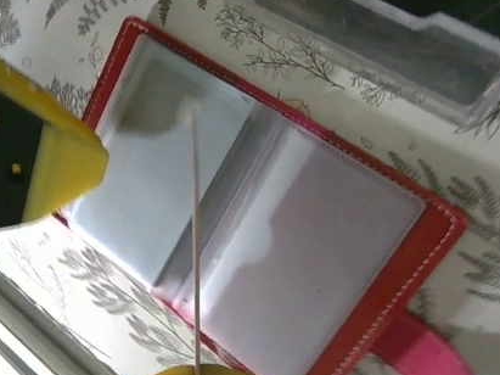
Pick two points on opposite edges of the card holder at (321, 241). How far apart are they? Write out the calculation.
Real size ≈ 9.9 cm
Edge pixels: (181, 315), (301, 115)
Apparent size = √((301 - 181)² + (315 - 115)²) = 233 px
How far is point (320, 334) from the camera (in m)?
0.18
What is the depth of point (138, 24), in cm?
20.4
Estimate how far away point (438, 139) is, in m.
0.16
